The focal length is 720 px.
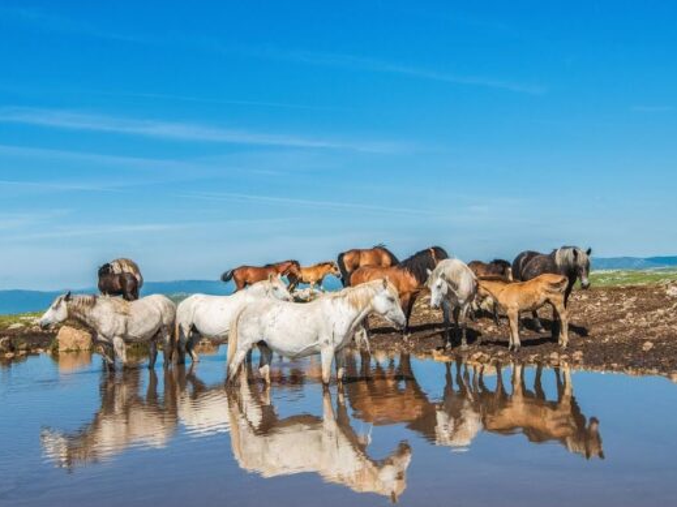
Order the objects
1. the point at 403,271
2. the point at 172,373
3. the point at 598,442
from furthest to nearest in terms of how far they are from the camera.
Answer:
the point at 403,271 > the point at 172,373 > the point at 598,442

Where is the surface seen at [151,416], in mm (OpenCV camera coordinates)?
(-3299, 2900, 13105)

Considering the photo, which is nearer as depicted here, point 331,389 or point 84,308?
point 331,389

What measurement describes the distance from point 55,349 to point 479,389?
1807 centimetres

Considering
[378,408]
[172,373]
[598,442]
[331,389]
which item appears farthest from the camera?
[172,373]

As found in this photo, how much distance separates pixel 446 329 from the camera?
66.8 ft

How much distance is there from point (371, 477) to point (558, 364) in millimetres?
9611

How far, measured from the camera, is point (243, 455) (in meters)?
9.84

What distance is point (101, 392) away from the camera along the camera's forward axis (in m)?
16.3

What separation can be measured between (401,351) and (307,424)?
10637mm

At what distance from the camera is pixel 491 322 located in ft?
78.9

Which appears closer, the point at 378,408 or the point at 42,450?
the point at 42,450

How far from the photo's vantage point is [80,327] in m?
30.1

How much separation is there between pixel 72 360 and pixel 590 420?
18.0m

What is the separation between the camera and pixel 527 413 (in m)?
11.8

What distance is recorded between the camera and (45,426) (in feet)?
41.7

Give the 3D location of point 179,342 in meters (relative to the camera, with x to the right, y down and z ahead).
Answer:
(-4.37, 2.45, 20.26)

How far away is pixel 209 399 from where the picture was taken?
14528mm

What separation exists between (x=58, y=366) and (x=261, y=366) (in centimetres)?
928

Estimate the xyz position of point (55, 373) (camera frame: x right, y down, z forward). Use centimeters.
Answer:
(-775, 330, 2047)

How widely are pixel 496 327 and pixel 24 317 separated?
2743 cm

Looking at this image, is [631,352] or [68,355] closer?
[631,352]

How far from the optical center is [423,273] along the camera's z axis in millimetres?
23935
